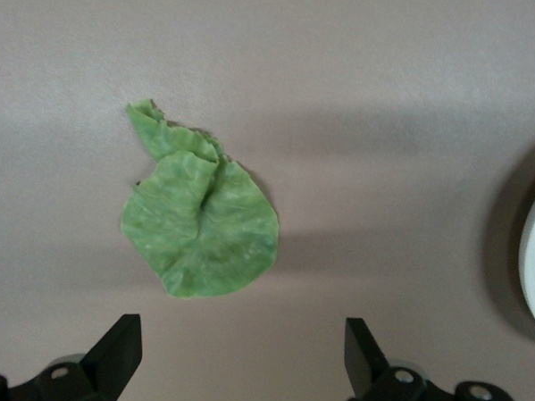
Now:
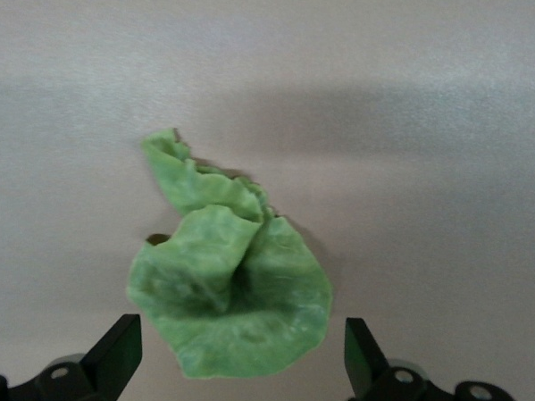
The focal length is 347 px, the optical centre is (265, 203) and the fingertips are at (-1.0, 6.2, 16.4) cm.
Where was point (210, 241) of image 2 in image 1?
[179, 178]
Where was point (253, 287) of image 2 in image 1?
[216, 218]
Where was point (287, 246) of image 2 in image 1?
[238, 182]
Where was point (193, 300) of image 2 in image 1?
[171, 229]
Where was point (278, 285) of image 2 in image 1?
[234, 215]
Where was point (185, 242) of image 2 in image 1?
[161, 178]
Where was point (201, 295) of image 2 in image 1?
[176, 223]
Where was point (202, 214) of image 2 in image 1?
[173, 158]
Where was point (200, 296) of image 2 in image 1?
[176, 224]
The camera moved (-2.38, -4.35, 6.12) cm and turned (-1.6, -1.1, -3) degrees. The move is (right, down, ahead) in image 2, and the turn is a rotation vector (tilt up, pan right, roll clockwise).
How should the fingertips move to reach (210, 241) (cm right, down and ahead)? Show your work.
Same point in image 1: (179, 178)
Lens distortion: small
With the camera's turn undone = (179, 178) rotated by (1.6, 1.1, 3) degrees = (187, 164)
Parallax in y = 164 - 241 = -77 px
Pixels from centre = 164 - 203 = -39 px
Depth = (focal length * move down - pixels from centre * move ahead) / parallax = (347 * (-4.35) - (-39) * 6.12) / (-77) = (-1509.45 - (-238.68)) / (-77) = -1270.77 / (-77) = 16.5 cm
Right of the camera = (x - centre x) * depth / focal length = (210 - 265) * 16.5 / 347 = -2.6 cm
Down from the camera = (y - centre y) * depth / focal length = (241 - 203) * 16.5 / 347 = 1.8 cm
From the fingertips = (right, down, depth) - fingertips = (-2.6, 1.8, 16.5) - (-1.0, 6.2, 16.4) = (-1.6, -4.4, 0.1) cm
Between the fingers? no
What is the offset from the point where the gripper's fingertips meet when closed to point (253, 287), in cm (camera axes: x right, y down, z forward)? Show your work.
Same point in image 1: (216, 218)
Lens distortion: small
With the camera's turn undone = (216, 218) rotated by (1.6, 1.1, 3) degrees = (222, 206)
Parallax in y = 206 - 287 = -81 px
Pixels from centre = 206 - 203 = 3 px
Depth = (focal length * move down - pixels from centre * move ahead) / parallax = (347 * (-4.35) - 3 * 6.12) / (-81) = (-1509.45 - 18.36) / (-81) = -1527.81 / (-81) = 18.9 cm
Right of the camera = (x - centre x) * depth / focal length = (253 - 265) * 18.9 / 347 = -0.7 cm
Down from the camera = (y - centre y) * depth / focal length = (287 - 203) * 18.9 / 347 = 4.6 cm
From the fingertips = (right, down, depth) - fingertips = (-0.7, 4.6, 18.9) - (-1.0, 6.2, 16.4) = (0.3, -1.6, 2.5) cm
Between the fingers? no
